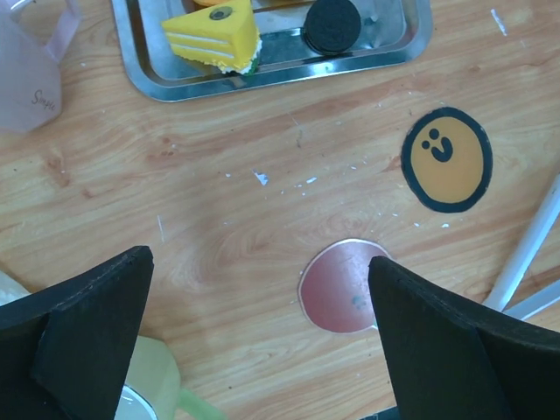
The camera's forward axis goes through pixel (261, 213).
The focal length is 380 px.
Q1. pos of the yellow cake slice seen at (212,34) relative to cam, x right, y down, z forward, in metres
A1. (-0.035, -0.129, 0.270)

